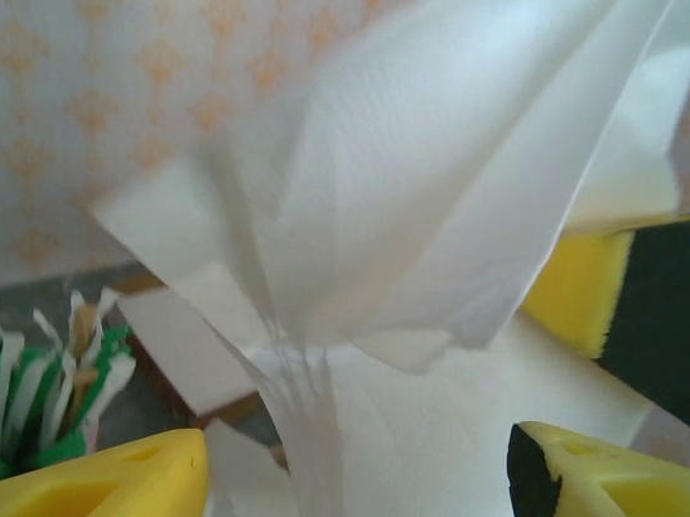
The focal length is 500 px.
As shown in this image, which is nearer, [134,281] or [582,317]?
[582,317]

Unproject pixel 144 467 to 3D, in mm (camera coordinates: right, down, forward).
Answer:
(-30, 31, 74)

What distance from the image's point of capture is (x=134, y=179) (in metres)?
0.66

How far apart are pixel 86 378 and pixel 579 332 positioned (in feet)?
1.06

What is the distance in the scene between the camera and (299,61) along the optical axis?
68.9 cm

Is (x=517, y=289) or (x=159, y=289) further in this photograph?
(x=159, y=289)

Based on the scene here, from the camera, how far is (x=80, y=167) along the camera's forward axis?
606mm

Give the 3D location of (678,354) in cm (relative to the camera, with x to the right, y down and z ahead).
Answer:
(8.2, 2.4, 11.9)

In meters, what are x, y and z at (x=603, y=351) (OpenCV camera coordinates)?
(0.067, 0.024, 0.127)

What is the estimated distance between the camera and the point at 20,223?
0.61 m

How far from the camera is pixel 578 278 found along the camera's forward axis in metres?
0.13

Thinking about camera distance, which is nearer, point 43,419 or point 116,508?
point 116,508

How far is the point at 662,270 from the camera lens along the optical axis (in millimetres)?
119

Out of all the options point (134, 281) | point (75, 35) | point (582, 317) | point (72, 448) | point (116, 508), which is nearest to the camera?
point (116, 508)

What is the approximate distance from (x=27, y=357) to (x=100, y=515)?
31.1 centimetres

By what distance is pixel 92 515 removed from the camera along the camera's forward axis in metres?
0.06

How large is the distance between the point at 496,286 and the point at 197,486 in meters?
0.09

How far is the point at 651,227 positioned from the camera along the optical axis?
12.1cm

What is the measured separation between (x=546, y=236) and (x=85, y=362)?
32.3cm

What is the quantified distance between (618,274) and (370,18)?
679 mm

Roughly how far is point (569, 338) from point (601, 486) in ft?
0.24

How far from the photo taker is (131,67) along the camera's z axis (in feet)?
1.86

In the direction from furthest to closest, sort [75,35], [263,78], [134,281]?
1. [263,78]
2. [134,281]
3. [75,35]
